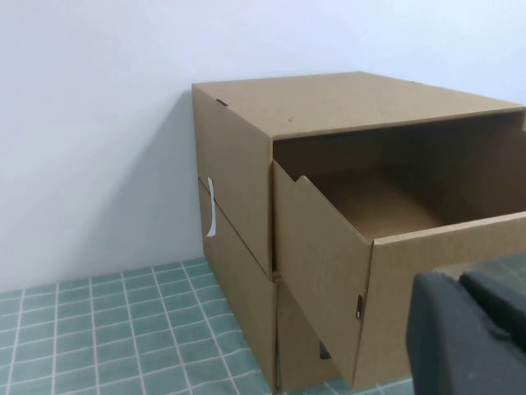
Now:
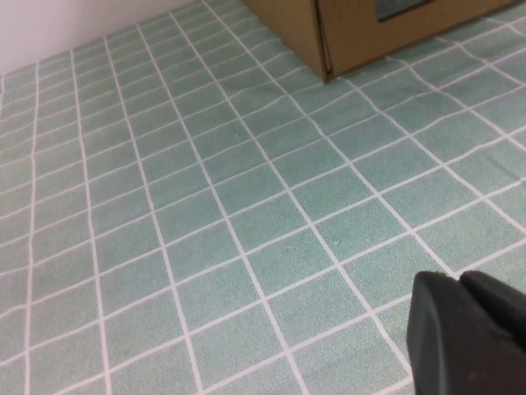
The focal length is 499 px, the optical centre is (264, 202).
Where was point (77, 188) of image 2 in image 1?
out of view
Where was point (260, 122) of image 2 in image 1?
out of view
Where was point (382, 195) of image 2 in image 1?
out of view
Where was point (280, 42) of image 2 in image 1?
[242, 335]
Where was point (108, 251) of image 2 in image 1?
out of view
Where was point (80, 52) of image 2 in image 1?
[65, 290]
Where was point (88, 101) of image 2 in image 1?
[64, 354]
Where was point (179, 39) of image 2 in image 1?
[157, 304]
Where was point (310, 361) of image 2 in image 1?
out of view
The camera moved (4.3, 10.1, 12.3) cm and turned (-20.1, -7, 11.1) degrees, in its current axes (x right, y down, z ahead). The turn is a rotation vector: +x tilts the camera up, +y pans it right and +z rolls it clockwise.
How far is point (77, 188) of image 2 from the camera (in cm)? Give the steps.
Same point in image 1: out of view, so can't triangulate
Depth by eye ≈ 41.5 cm
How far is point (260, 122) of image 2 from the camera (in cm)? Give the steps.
Same point in image 1: out of view, so can't triangulate
Depth by eye ≈ 41.4 cm
